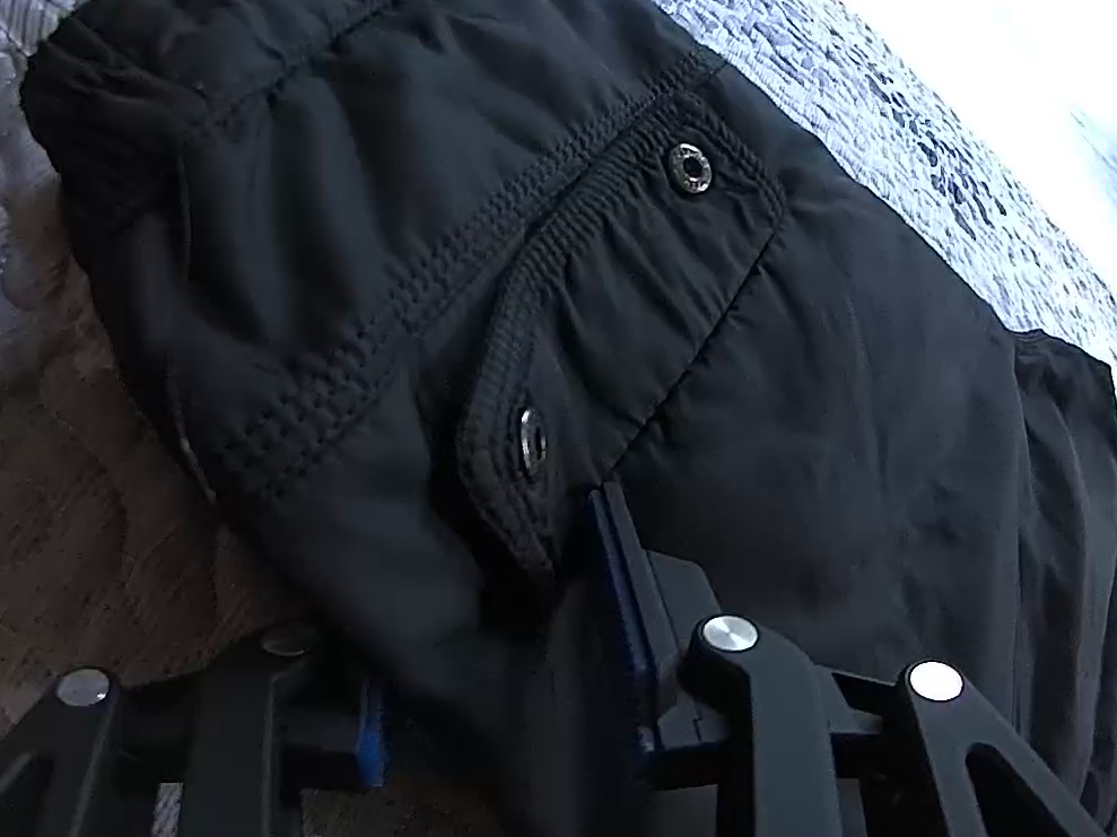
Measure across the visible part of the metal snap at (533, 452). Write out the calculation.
Actual size ≈ 1.1 cm
Edge pixels: (533, 408), (533, 477)
Size in the image = 477 - 408 = 69 px
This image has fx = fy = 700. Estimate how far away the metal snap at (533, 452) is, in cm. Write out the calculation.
Distance = focal length · actual size / size in the image = 700 · 1.1 / 69 = 11.2 cm
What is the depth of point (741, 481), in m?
0.12
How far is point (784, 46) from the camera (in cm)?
39.6
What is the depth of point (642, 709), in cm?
6.8
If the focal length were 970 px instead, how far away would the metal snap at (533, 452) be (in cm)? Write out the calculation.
Distance = focal length · actual size / size in the image = 970 · 1.1 / 69 = 15.5 cm
